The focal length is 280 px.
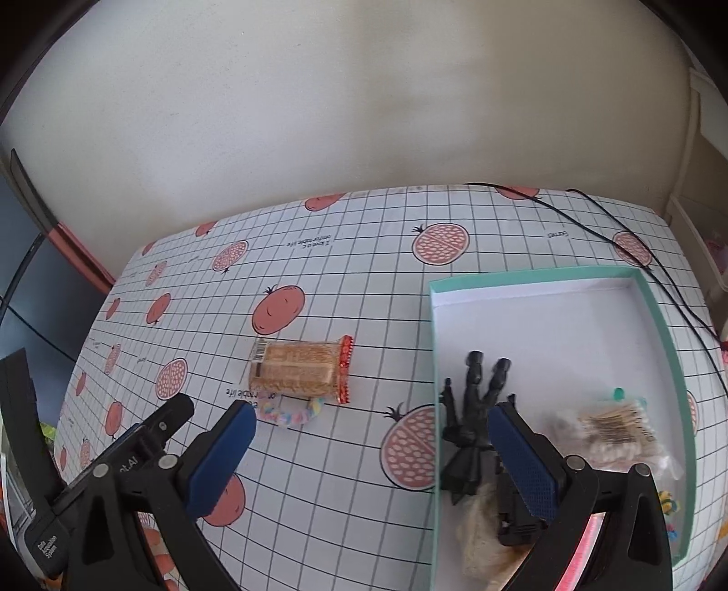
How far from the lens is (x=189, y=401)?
6.27 inches

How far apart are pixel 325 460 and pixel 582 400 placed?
0.707 feet

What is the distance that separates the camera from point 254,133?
40.0 centimetres

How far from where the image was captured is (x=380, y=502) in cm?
17.9

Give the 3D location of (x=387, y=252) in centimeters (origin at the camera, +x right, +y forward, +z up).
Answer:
(2.1, 31.2, 7.7)

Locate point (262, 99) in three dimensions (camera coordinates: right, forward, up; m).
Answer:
(-0.181, 0.339, 0.374)

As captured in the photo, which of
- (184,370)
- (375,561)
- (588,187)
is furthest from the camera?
(588,187)

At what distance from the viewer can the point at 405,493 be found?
7.01 inches

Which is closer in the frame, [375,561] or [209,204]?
[375,561]

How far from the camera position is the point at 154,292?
0.439m

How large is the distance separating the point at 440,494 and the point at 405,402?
81 mm

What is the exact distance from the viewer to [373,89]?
12.25 inches

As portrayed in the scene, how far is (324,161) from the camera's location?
0.438m

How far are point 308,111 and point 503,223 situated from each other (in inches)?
13.75

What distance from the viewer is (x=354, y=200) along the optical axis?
0.386m

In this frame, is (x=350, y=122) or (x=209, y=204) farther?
(x=209, y=204)

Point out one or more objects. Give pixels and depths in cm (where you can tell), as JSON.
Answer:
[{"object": "box", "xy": [561, 341], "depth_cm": 20.1}, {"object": "desk", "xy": [364, 282], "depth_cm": 29.7}, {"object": "pastel bracelet", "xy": [290, 418]}, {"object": "cracker packet", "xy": [298, 371], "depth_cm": 21.8}]

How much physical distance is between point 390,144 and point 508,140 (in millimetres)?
191
